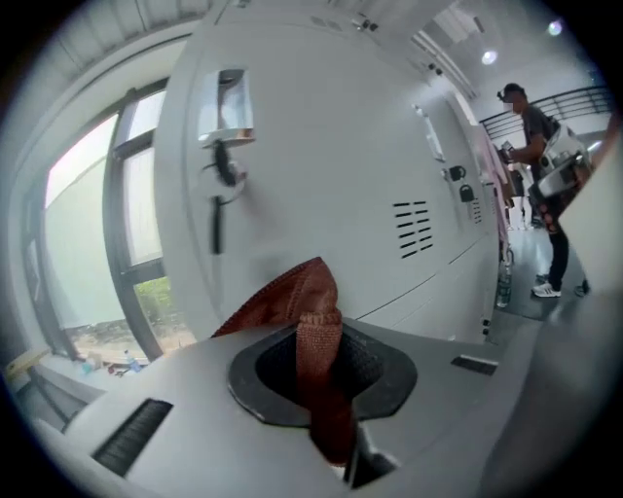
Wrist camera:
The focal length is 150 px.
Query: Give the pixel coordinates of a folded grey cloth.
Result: No folded grey cloth in view, so I can't say.
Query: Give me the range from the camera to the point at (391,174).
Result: 14 cm
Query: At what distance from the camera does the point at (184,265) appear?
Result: 8 cm
